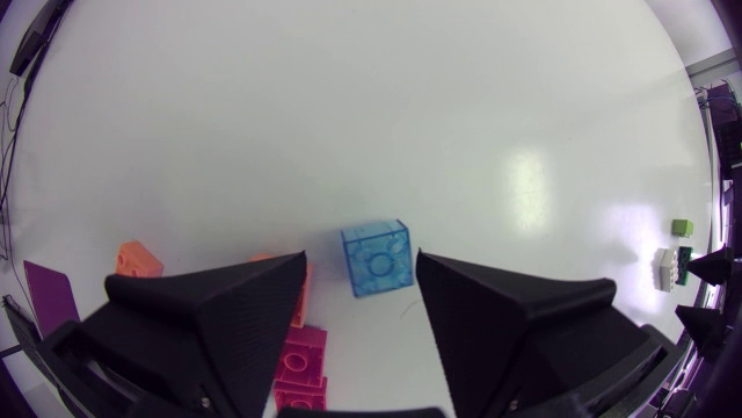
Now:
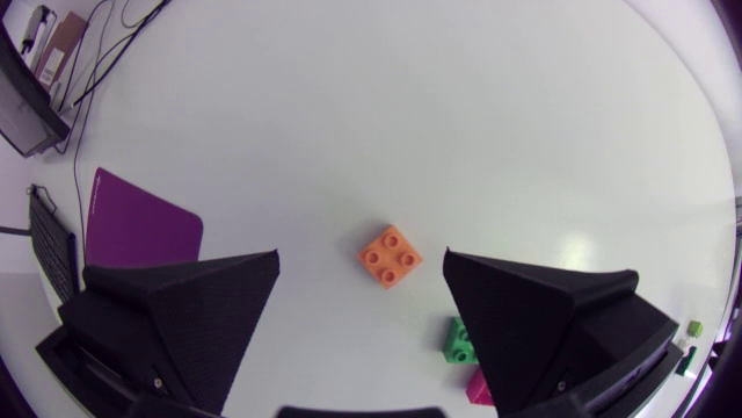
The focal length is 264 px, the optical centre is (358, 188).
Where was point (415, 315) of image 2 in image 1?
hidden
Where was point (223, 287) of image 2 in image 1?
on the gripper
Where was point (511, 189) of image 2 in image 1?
[225, 160]
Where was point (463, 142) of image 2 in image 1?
[169, 132]
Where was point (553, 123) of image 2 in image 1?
[281, 49]
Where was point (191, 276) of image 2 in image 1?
on the gripper
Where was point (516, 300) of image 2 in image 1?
on the gripper
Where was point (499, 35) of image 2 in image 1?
out of view
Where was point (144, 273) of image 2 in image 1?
on the gripper
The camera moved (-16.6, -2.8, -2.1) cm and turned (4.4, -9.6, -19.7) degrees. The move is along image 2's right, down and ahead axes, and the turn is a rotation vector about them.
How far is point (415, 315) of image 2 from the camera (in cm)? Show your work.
Match in image 1: hidden, so can't triangulate
Estimated depth ≈ 17.4 cm
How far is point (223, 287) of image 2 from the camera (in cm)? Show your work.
Match in image 1: it moves with the camera, so can't triangulate
Estimated depth ≈ 6.9 cm
